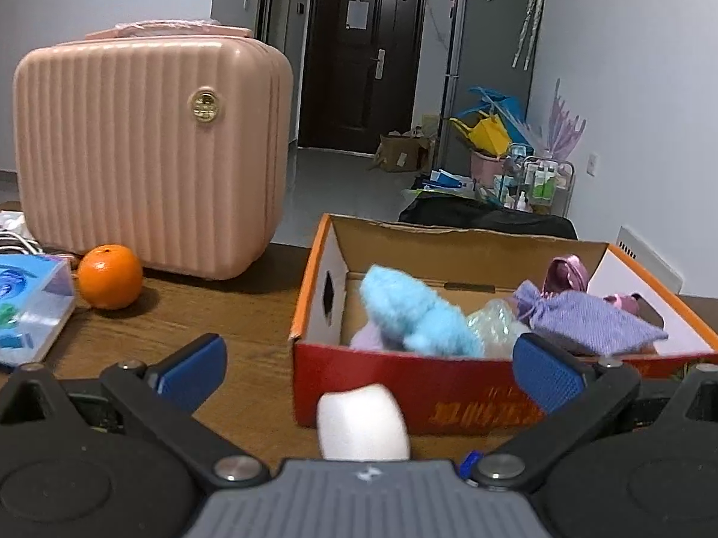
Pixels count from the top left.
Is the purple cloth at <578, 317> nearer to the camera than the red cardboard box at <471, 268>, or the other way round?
The purple cloth
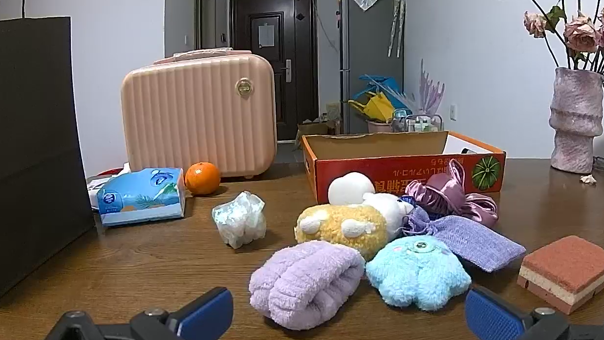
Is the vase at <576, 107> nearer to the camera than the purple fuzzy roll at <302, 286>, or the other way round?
The purple fuzzy roll
